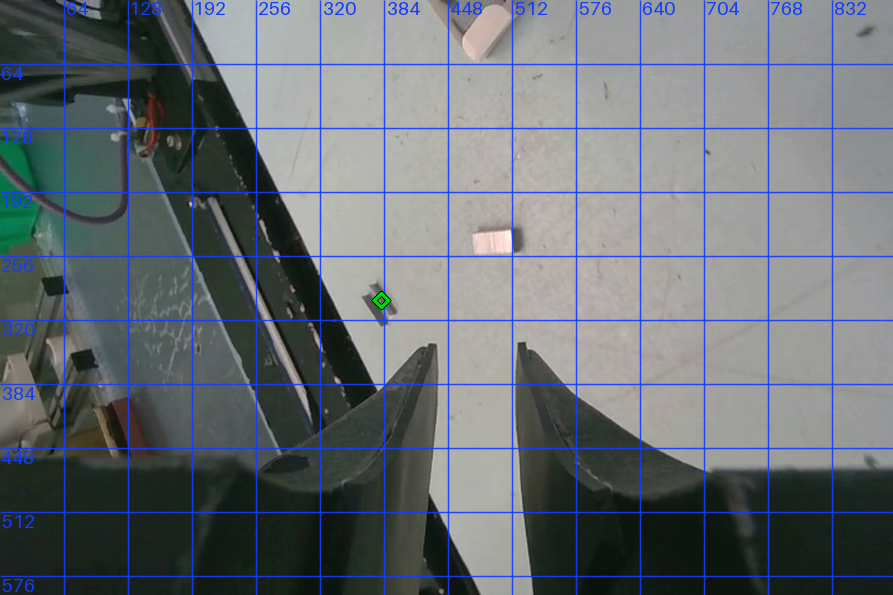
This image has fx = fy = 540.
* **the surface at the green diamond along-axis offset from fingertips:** 141 mm
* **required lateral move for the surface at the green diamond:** Left
